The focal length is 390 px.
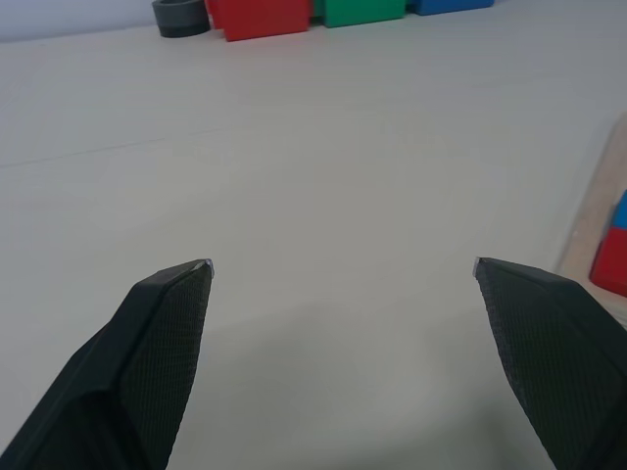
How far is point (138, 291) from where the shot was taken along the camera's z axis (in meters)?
0.073

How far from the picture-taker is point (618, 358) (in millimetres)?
59

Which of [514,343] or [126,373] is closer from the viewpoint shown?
[126,373]

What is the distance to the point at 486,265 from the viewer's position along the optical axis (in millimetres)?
96

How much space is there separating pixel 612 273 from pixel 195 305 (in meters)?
0.140

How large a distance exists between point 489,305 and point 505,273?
0.012 metres

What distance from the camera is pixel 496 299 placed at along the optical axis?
0.092 m

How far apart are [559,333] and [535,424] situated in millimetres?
22

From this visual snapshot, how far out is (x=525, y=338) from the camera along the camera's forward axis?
3.11 inches

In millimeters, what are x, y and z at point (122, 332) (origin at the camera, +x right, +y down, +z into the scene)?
(-32, 16, 63)

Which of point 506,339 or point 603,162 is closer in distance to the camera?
point 506,339

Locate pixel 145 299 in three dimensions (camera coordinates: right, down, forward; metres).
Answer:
(-0.031, 0.011, 0.070)

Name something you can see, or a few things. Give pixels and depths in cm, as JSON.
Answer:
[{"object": "pale wooden tray", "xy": [599, 206], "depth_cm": 17.6}]

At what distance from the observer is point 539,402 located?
0.075m

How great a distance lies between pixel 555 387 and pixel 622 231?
0.358 feet

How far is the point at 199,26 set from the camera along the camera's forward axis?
0.496m

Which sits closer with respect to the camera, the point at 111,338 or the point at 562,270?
the point at 111,338

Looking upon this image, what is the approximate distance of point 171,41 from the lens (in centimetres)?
48.4
